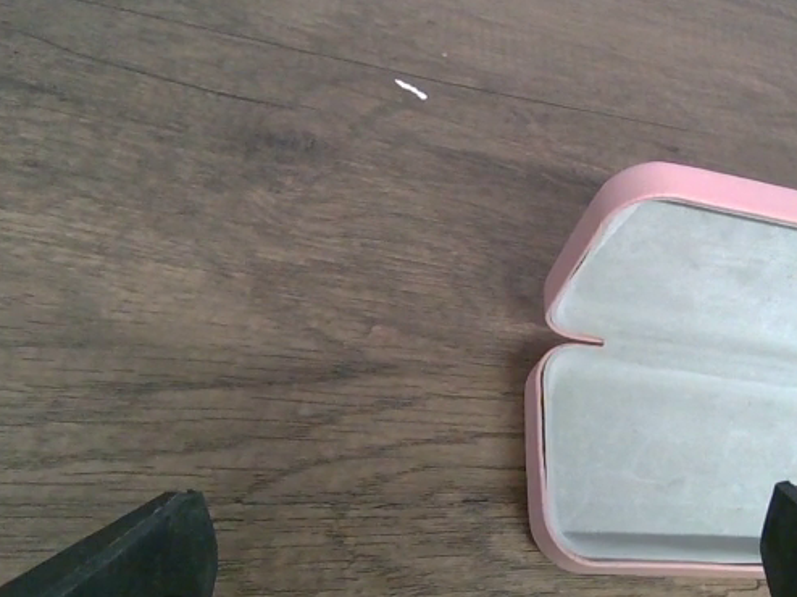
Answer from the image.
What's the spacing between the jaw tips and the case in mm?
161
